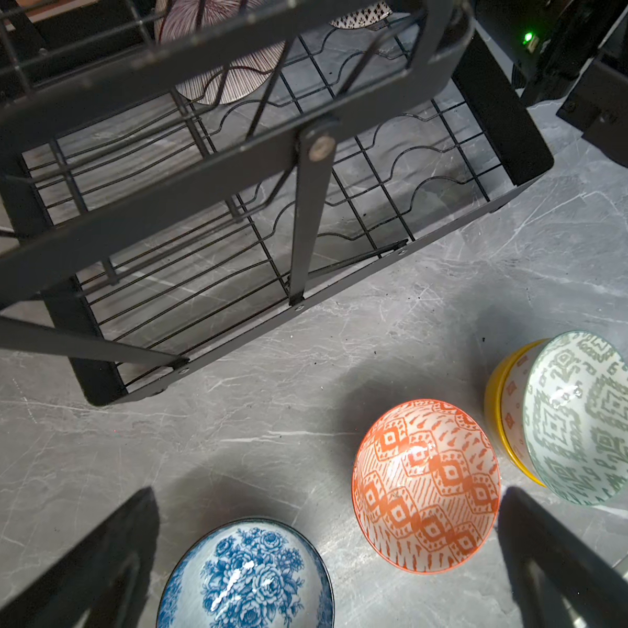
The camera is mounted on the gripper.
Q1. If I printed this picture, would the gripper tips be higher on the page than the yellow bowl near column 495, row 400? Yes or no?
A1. No.

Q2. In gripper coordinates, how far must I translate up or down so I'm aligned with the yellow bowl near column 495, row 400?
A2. Go 4 in down.

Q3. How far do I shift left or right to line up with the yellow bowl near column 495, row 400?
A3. About 5 in right, I think.

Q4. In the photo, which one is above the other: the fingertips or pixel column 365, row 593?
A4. The fingertips appear above pixel column 365, row 593 in the photo.

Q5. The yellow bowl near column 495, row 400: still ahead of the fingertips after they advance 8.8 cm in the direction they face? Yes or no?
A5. yes

